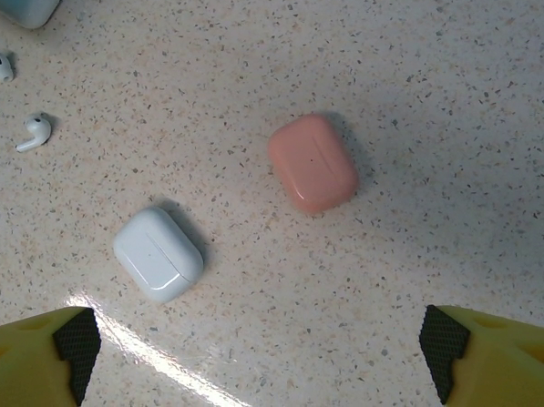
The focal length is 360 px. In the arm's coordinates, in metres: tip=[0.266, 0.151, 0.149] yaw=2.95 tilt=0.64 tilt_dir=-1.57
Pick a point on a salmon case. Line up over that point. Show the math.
Salmon case: pixel (312, 163)
Where the gripper would land: (289, 281)
Offset right in the image ≈ 0.017 m
Offset up in the image ≈ 0.071 m
Image right, in the arm's axes = (cos(yaw), sin(yaw)) = (cos(2.95), sin(2.95)) = (-0.982, 0.190)
Image up, in the arm's axes = (-sin(yaw), cos(yaw)) = (-0.190, -0.982)
Move = offset right × image right + offset up × image up = 0.017 × (-0.982, 0.190) + 0.071 × (-0.190, -0.982) = (-0.030, -0.066) m
New position = tip + move = (0.266, 0.151) + (-0.030, -0.066) = (0.236, 0.085) m
Length of the move = √((-0.030)² + (-0.066)²) = 0.072 m
Lined up before the move (within 0.02 m)? 0.072 ≥ 0.02, so no
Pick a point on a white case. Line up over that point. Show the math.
White case: pixel (158, 254)
Where the gripper would land: (289, 281)
Offset right in the image ≈ -0.081 m
Offset up in the image ≈ 0.018 m
Image right, in the arm's axes = (cos(yaw), sin(yaw)) = (cos(2.95), sin(2.95)) = (-0.982, 0.190)
Image up, in the arm's axes = (-sin(yaw), cos(yaw)) = (-0.190, -0.982)
Move = offset right × image right + offset up × image up = -0.081 × (-0.982, 0.190) + 0.018 × (-0.190, -0.982) = (0.076, -0.033) m
New position = tip + move = (0.266, 0.151) + (0.076, -0.033) = (0.342, 0.118) m
Length of the move = √(0.076² + (-0.033)²) = 0.083 m
Lined up before the move (within 0.02 m)? 0.083 ≥ 0.02, so no
